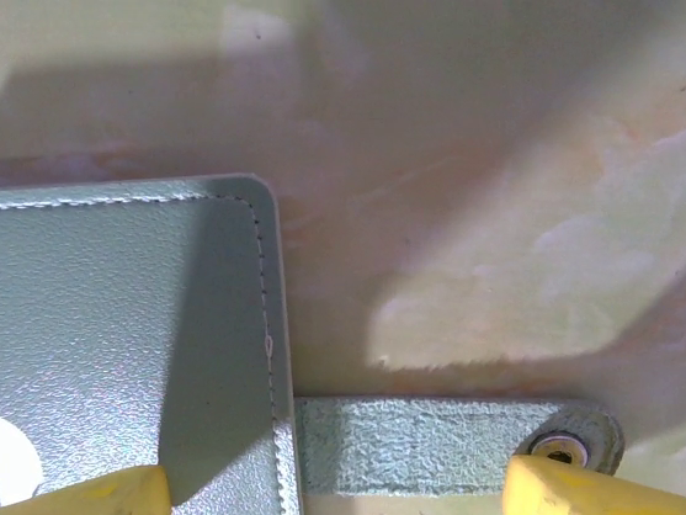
> Reading the camera's view from left to right, is the gripper reached before the metal snap?
Yes.
> Which direction, left or right, would you tug the metal snap to get it nearer the middle of the image?
Left.
